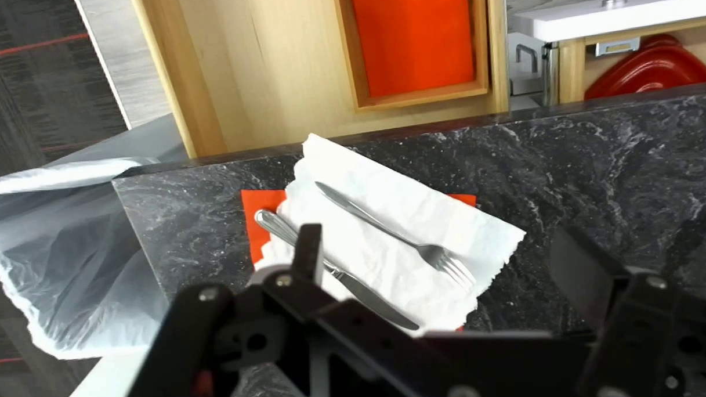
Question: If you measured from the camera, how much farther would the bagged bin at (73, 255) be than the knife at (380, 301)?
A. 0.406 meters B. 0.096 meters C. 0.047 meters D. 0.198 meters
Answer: A

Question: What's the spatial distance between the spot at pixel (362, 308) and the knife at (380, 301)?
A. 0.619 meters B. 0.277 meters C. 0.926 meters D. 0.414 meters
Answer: D

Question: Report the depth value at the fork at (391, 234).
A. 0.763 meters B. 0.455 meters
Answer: B

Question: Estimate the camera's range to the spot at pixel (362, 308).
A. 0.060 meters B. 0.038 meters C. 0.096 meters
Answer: C

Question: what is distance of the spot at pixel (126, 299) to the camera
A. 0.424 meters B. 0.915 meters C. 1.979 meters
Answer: B

